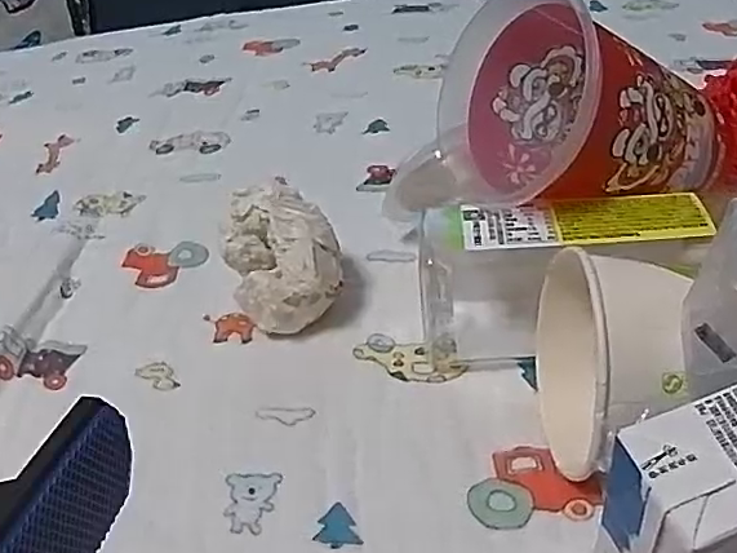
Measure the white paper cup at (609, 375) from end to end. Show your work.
Actual size ≈ 6.4 cm
Edge pixels: (605, 464), (615, 257)
Apparent size = √((615 − 605)² + (464 − 257)²) = 207 px
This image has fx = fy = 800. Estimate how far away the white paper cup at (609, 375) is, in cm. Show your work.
Distance = focal length × actual size / apparent size = 800 × 6.4 / 207 = 24.7 cm
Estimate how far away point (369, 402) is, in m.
0.29
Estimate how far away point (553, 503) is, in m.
0.25
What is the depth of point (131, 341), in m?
0.33
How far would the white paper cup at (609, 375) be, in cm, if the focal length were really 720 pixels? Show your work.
Distance = focal length × actual size / apparent size = 720 × 6.4 / 207 = 22.3 cm
